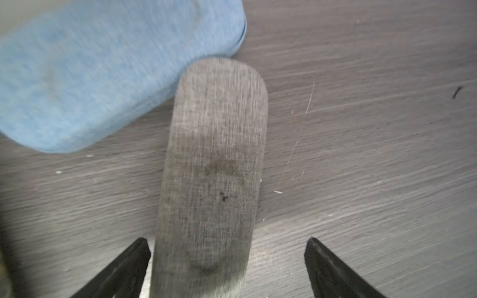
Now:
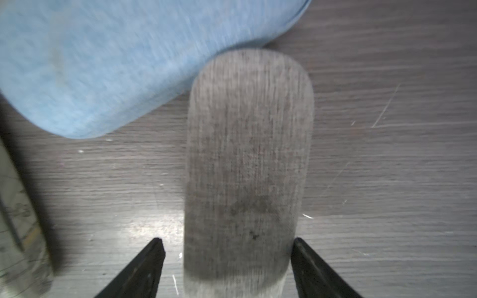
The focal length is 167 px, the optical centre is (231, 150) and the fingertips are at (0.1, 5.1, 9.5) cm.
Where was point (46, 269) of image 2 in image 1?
out of view
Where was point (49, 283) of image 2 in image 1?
out of view
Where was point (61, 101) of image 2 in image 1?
[49, 114]
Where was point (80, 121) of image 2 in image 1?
[65, 132]
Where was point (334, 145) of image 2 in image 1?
[283, 129]
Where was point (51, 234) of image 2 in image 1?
[17, 275]
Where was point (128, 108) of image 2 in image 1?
[112, 116]
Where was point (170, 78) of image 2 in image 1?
[149, 88]
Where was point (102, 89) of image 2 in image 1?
[90, 100]
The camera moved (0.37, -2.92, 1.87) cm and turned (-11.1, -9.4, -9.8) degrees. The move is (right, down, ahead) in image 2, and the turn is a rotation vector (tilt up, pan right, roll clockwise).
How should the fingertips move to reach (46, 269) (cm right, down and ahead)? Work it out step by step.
Match in image 1: out of view, so can't triangulate
Estimated depth: about 11.6 cm
Right of the camera: about -12.9 cm
Down from the camera: about 7.8 cm
Offset = (right, down, depth) - fingertips = (-12.9, 7.8, 11.6) - (0.1, 5.1, 9.5) = (-13.0, 2.7, 2.1) cm
Would closing now pinch that exact spot? no
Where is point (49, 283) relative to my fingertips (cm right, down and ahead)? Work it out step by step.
Match in image 1: out of view, so can't triangulate
Estimated depth: about 11.8 cm
Right of the camera: about -12.9 cm
Down from the camera: about 8.8 cm
Offset = (right, down, depth) - fingertips = (-12.9, 8.8, 11.8) - (0.1, 5.1, 9.5) = (-13.0, 3.7, 2.3) cm
Would closing now pinch that exact spot? no
